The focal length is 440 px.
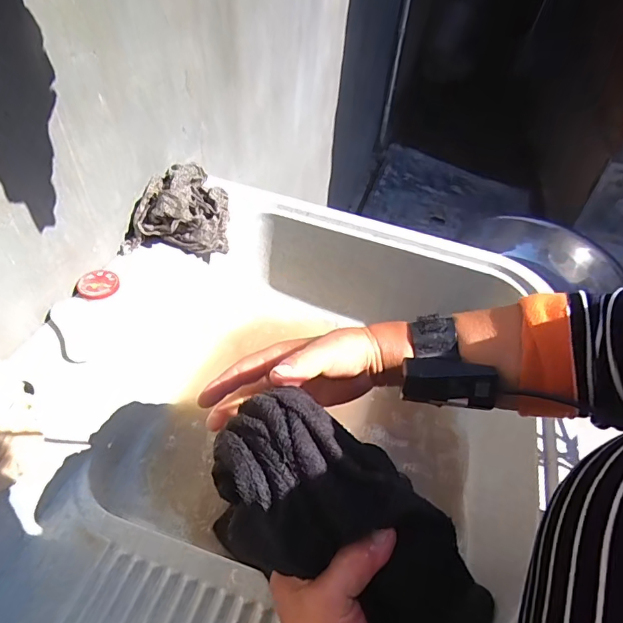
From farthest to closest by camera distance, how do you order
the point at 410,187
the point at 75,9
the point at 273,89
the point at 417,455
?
the point at 410,187 → the point at 273,89 → the point at 417,455 → the point at 75,9

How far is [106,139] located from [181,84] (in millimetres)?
175

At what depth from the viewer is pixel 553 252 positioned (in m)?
1.787

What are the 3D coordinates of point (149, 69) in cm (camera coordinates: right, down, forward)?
(-19.9, -29.7, 54.6)

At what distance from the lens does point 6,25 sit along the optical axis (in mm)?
361

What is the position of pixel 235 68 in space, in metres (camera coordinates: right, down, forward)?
(-0.132, -0.424, 0.774)

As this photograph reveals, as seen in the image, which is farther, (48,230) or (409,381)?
(48,230)

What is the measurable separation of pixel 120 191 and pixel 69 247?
0.100m

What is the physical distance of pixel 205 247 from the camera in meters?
0.589

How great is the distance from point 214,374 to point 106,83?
42.0cm

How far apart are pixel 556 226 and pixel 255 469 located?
1.994 meters

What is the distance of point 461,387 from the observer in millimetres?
329

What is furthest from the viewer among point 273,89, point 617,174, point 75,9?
point 617,174

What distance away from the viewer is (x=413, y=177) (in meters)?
2.741

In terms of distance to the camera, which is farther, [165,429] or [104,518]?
[165,429]

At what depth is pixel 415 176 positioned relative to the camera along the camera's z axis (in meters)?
2.758

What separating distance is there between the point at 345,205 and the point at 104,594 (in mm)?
2244

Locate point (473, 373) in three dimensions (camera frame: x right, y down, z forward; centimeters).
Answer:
(12.0, 4.6, 33.0)

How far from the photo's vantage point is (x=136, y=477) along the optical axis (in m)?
0.532

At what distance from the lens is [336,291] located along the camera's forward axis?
73.3 cm

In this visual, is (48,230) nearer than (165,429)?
Yes

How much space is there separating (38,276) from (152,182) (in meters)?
0.207

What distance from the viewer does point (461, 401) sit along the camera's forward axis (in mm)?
330
